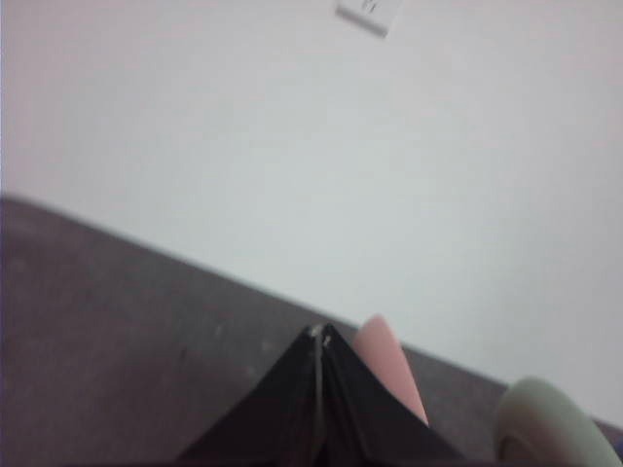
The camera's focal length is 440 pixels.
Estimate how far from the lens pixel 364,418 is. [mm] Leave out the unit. 77
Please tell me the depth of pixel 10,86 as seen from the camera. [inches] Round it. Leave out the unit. 25
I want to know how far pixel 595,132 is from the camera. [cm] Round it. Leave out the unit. 72
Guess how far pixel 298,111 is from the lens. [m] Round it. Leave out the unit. 0.68
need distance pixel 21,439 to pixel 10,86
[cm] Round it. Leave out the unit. 55
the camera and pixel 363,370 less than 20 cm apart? Yes.
